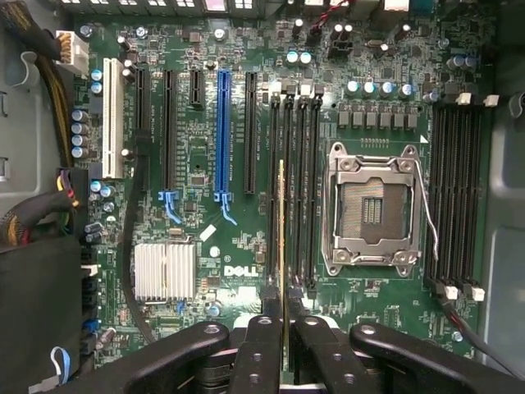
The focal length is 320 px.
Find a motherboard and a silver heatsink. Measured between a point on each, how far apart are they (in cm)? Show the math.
Motherboard: at (312, 139), depth ≈ 24.6 cm
Silver heatsink: at (165, 266), depth ≈ 24.4 cm
Offset across the image ≈ 14.8 cm
Depth offset = 24.6 - 24.4 = 0.2 cm
Straight-line distance = √(offset across the image² + depth offset²) = √(14.8² + 0.2²) = 14.8 cm
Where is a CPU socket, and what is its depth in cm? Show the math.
Pixel: (372, 194)
Edge pixels: (370, 265), (373, 156)
Apparent size = √((373 - 370)² + (265 - 156)²) = 109 px
True size ≈ 8.3 cm
Depth = focal length · true size / apparent size = 320 · 8.3 / 109 = 24.4 cm
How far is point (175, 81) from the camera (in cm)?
24.2
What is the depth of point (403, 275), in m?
0.254
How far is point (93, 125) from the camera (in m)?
0.246
